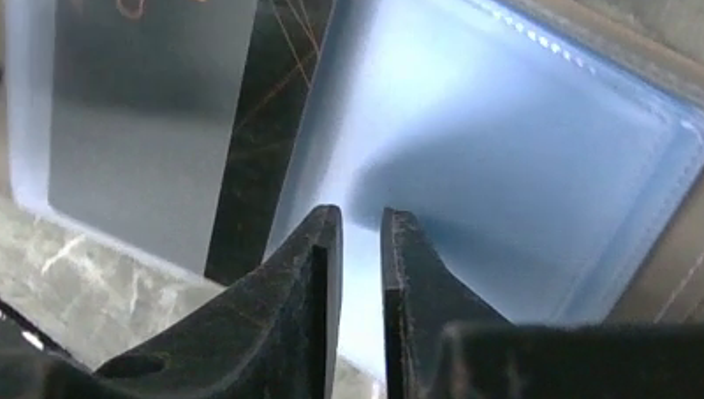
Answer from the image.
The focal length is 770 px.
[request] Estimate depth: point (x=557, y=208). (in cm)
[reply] 13.6
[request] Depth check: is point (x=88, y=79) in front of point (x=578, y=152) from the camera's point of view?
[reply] no
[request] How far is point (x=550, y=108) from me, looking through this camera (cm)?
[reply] 12.7
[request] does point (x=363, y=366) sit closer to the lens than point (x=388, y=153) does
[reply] no
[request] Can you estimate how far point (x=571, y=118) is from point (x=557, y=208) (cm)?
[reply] 1.8
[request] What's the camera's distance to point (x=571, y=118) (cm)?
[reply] 12.6
